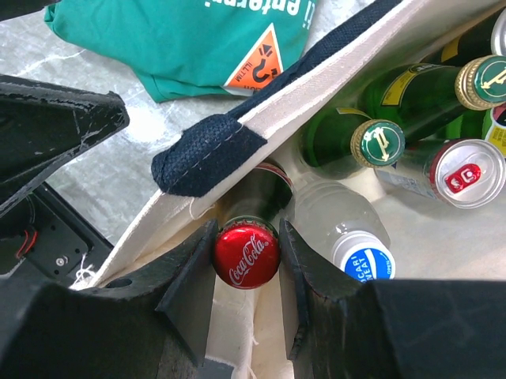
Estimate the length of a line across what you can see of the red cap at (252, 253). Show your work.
Physical size: about 2.1 cm
Endpoints: (214, 253), (279, 253)
Apparent size = 279 - 214 = 65 px
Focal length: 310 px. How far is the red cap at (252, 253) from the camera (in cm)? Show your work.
Depth = focal length * physical size / apparent size = 310 * 2.1 / 65 = 10.0 cm
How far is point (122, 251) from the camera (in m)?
0.120
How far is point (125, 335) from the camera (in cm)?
3.0
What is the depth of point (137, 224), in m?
0.116
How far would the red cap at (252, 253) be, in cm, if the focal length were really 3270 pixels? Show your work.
Depth = focal length * physical size / apparent size = 3270 * 2.1 / 65 = 105.6 cm
